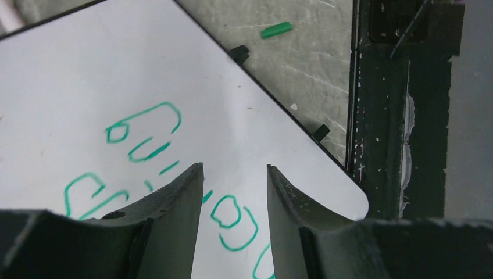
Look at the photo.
(1) Is my end effector aligned on the whiteboard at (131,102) inside 5cm?
Solution: no
(2) What is the Euclidean distance from the gripper fingertips to the green-capped marker? No need to be exact.
Solution: 27cm
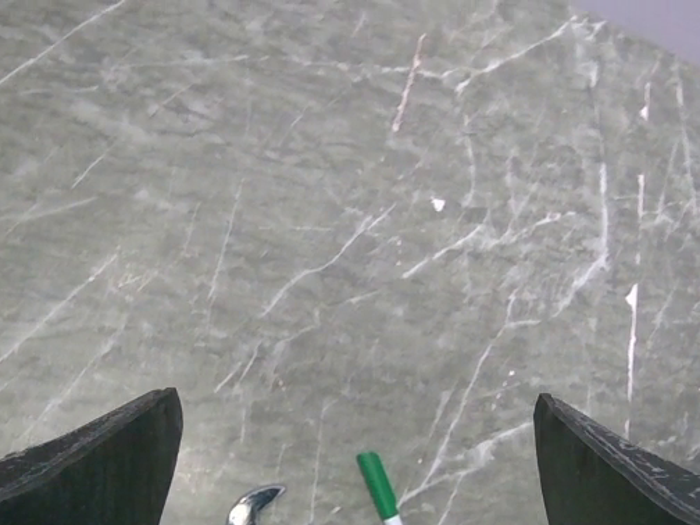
(3) What is the Euclidean distance from the gripper fingertips to the marker? No need to be exact.
Solution: 23cm
